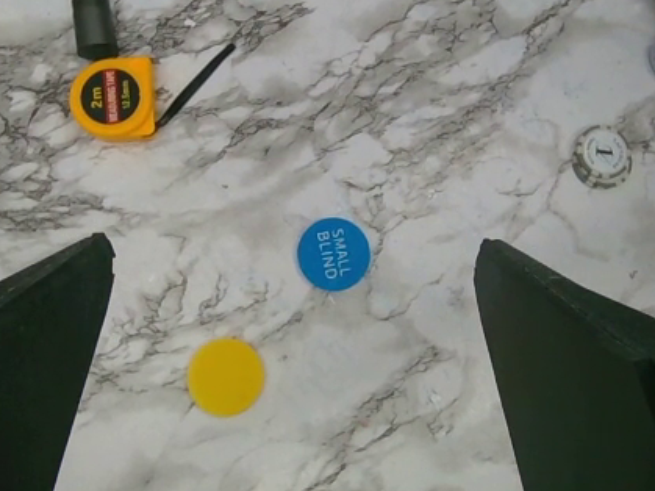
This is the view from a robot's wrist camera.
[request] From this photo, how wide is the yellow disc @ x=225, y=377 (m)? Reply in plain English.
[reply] The estimated width of the yellow disc @ x=225, y=377 is 0.049 m.
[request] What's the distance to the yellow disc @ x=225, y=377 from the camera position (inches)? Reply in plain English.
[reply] The estimated depth of the yellow disc @ x=225, y=377 from the camera is 15.9 in.
